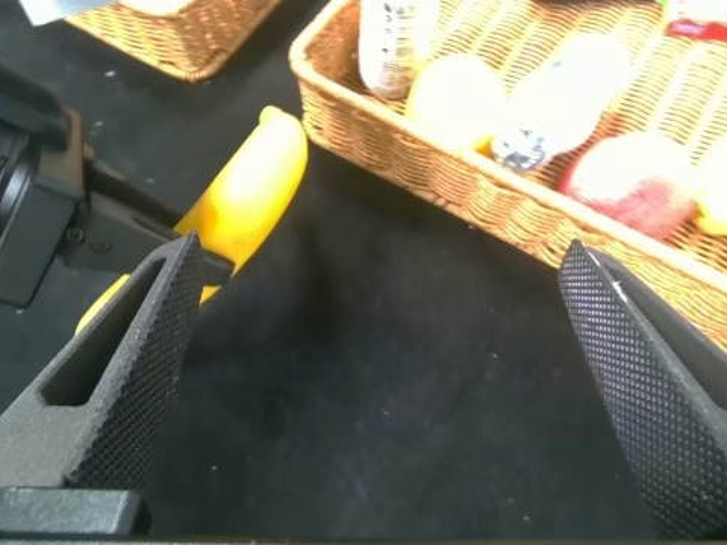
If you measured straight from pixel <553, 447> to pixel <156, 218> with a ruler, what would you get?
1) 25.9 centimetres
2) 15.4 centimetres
1) 25.9 centimetres
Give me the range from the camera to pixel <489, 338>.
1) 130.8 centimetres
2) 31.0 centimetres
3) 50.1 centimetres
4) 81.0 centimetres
2) 31.0 centimetres
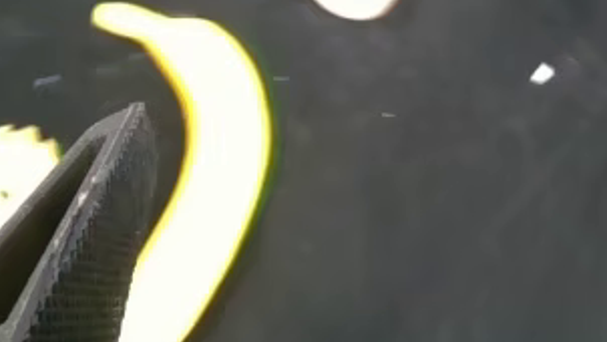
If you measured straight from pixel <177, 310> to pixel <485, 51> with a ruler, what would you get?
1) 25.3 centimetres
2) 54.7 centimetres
1) 25.3 centimetres
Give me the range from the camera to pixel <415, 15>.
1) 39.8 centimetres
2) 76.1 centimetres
1) 39.8 centimetres
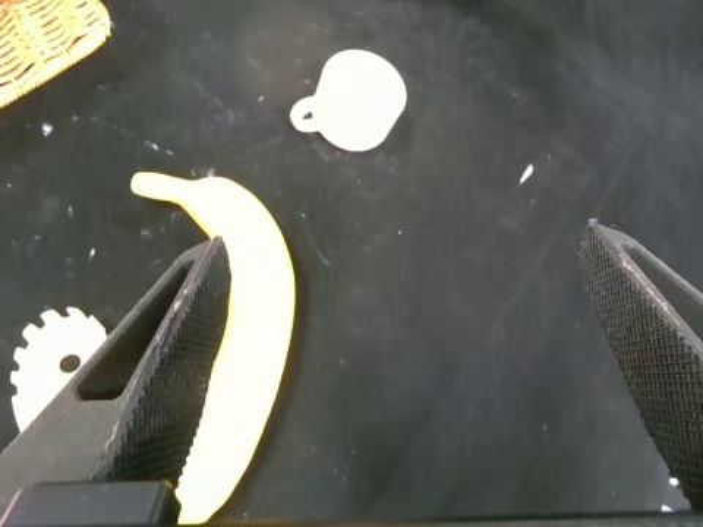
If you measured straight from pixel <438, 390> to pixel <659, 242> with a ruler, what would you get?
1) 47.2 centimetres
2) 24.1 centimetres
2) 24.1 centimetres
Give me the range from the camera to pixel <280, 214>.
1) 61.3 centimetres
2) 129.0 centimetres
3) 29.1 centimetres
3) 29.1 centimetres
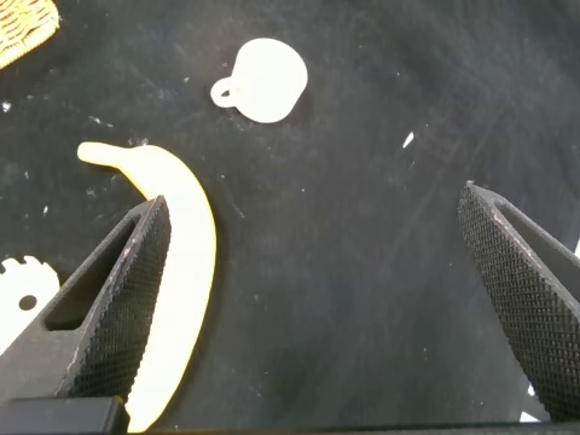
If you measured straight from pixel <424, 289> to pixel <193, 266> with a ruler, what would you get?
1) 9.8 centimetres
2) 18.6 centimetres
2) 18.6 centimetres
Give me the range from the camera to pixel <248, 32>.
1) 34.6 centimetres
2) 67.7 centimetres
1) 34.6 centimetres
